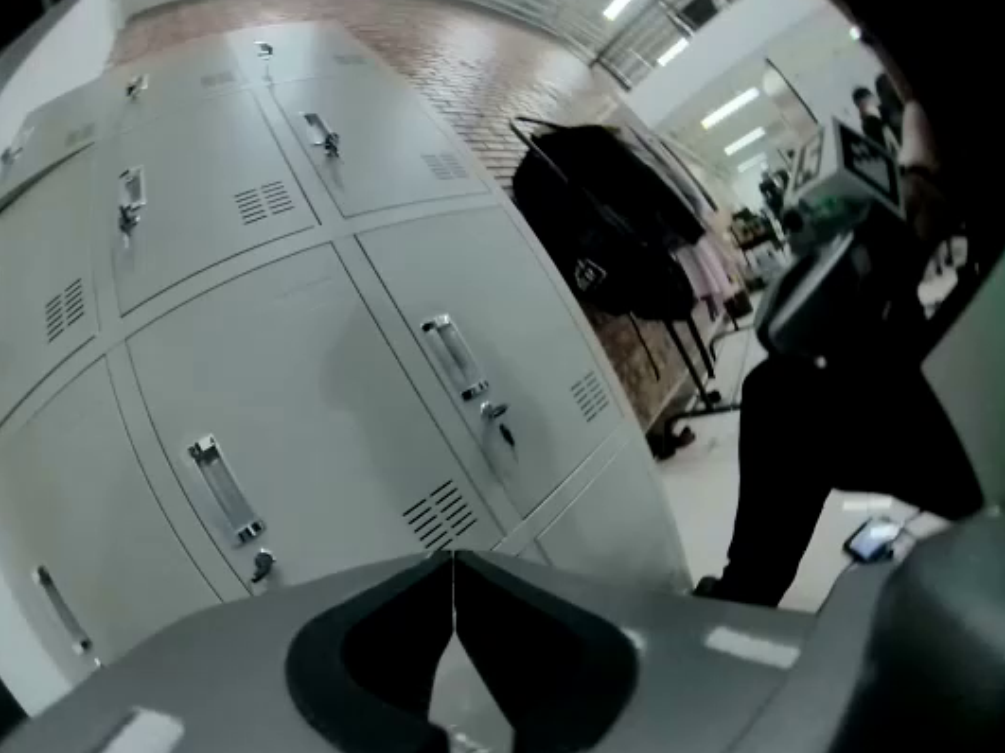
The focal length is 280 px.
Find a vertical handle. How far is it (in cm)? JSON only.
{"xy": [472, 379], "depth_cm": 34.5}
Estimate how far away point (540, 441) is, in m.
0.37
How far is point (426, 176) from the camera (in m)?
0.36
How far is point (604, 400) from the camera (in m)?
0.44
